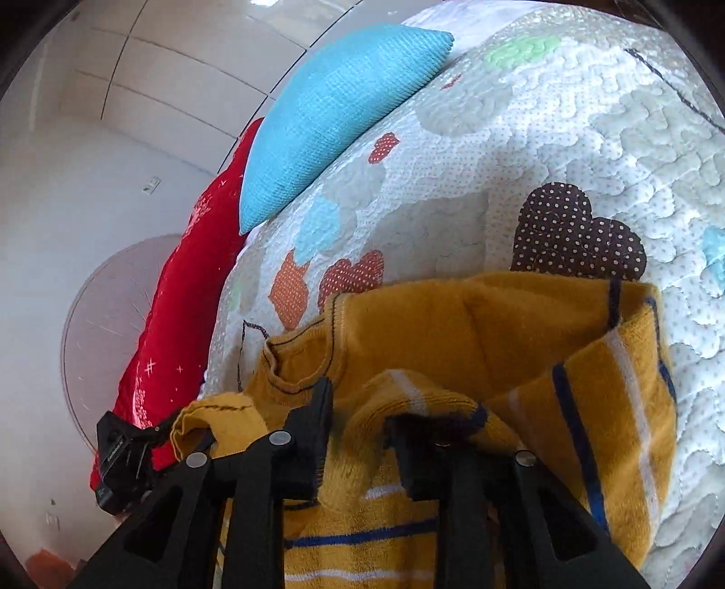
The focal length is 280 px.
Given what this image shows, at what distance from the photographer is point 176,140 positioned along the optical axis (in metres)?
1.49

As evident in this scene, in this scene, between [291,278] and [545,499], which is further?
[291,278]

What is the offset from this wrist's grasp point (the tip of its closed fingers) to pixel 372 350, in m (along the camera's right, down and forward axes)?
(0.008, -0.014, 0.032)

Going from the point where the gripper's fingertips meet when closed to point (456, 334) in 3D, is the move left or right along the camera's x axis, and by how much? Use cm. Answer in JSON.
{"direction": "right", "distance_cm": 4.5}

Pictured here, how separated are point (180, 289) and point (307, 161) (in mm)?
415

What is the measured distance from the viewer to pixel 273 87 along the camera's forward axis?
1296 millimetres

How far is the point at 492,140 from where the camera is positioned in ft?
0.49

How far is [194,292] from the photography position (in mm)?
548

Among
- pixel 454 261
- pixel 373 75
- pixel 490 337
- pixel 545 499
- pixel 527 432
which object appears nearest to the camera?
pixel 545 499

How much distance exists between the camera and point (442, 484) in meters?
0.06

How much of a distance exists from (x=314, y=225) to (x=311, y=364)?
0.569 feet

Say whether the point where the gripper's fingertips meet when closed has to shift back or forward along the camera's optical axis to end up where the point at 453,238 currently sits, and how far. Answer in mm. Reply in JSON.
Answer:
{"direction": "forward", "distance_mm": 30}

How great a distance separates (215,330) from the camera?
1.773 ft

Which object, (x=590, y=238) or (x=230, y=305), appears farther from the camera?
(x=230, y=305)

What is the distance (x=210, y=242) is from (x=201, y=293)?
134mm

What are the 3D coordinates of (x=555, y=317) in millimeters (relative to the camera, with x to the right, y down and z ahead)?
(76, 2, 87)

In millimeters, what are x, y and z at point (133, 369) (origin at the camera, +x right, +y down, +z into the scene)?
(-860, 223, 803)

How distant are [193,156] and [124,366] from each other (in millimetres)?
1638

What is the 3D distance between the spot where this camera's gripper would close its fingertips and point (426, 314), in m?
0.05

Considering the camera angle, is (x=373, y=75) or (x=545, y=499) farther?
(x=373, y=75)

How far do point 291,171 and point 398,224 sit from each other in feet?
0.77

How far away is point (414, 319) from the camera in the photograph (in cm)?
14.2

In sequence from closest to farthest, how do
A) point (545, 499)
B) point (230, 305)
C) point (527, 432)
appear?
point (545, 499) < point (527, 432) < point (230, 305)

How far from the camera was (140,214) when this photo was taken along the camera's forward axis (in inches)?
52.41

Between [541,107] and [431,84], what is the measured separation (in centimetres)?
17.0

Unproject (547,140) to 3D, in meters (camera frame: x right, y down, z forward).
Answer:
(0.117, -0.105, 0.116)

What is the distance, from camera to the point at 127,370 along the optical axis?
81.4 cm
